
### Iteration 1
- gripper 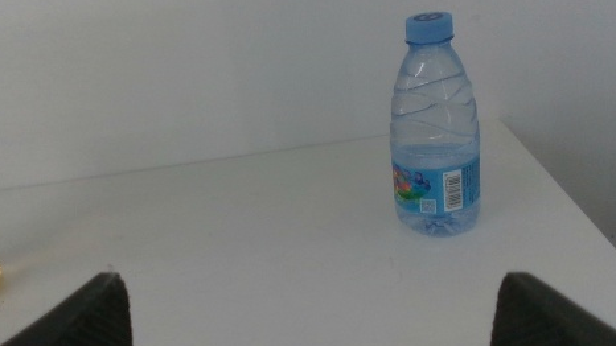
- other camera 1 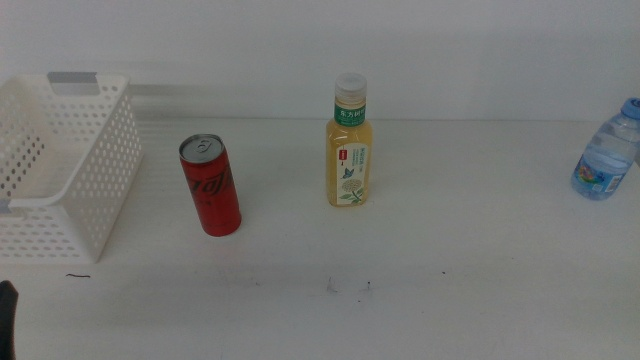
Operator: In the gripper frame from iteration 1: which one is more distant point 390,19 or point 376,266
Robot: point 390,19
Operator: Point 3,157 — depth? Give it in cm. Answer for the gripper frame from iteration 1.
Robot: 64.3

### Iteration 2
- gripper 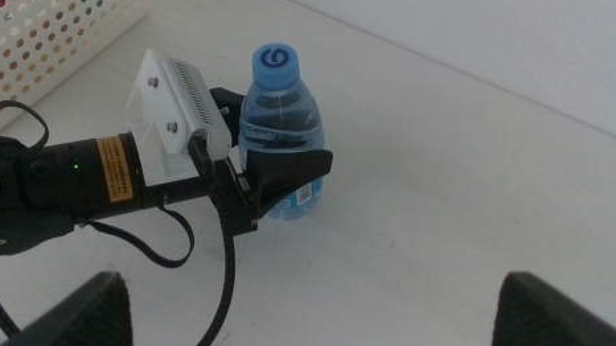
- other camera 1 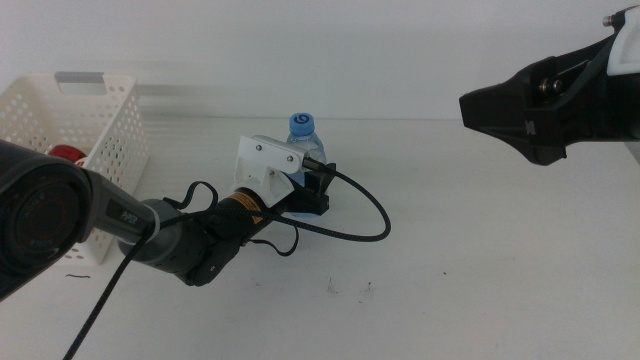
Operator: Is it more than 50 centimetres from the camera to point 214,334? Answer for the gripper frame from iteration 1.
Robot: No
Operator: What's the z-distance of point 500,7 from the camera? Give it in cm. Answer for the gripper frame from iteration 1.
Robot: 58.7
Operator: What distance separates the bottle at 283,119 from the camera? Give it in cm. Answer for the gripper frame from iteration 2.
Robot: 40.0
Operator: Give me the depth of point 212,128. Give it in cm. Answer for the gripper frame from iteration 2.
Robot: 33.2
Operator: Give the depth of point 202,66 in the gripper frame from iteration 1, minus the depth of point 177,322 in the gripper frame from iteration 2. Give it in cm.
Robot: 13.7
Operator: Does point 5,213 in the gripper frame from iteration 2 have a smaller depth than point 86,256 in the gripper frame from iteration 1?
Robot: Yes
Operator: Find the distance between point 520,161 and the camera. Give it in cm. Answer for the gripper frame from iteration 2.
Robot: 56.5
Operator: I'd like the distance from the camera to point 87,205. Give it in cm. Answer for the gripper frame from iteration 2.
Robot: 36.9
